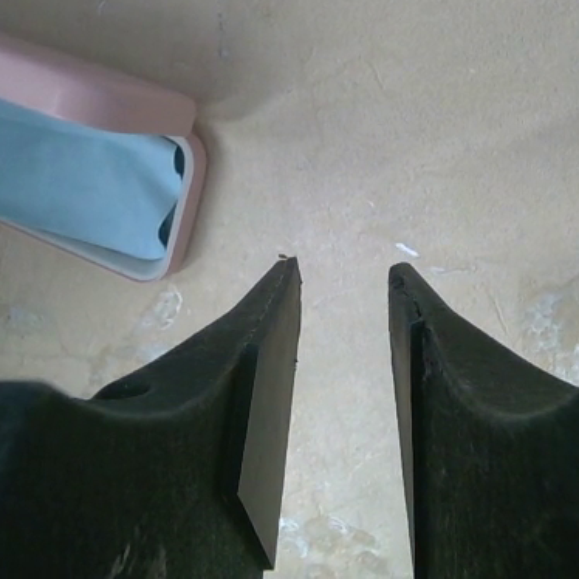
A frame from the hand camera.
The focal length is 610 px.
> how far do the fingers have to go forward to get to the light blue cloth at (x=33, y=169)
Around 4.4 inches to go.
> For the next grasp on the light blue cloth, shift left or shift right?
Going by the photo, left.
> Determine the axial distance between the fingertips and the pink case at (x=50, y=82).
The pink case is 2.5 inches ahead.
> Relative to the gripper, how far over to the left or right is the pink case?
Approximately 3.5 inches left.
